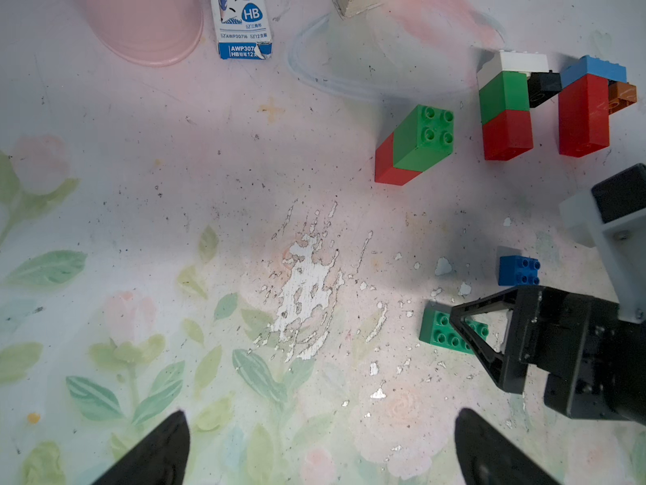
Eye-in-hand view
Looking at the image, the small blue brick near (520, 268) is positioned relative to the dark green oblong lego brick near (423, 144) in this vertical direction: down.
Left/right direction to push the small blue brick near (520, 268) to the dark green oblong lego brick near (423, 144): left.
